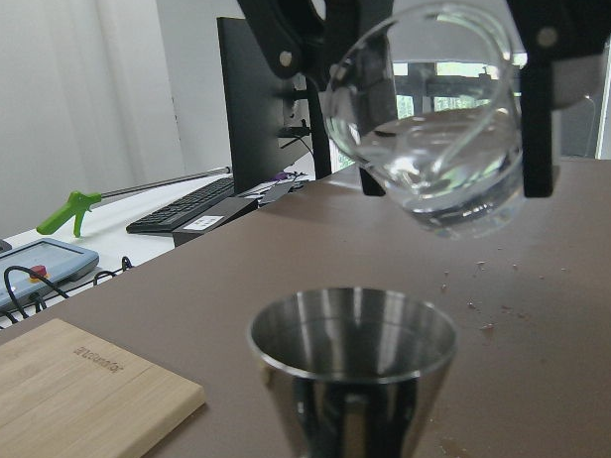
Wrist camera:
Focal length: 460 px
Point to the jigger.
<352, 351>
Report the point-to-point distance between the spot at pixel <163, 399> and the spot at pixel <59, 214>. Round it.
About 0.83 m.
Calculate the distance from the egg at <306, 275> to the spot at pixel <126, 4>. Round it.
Egg not found.
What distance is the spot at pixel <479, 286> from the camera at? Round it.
About 0.55 m.
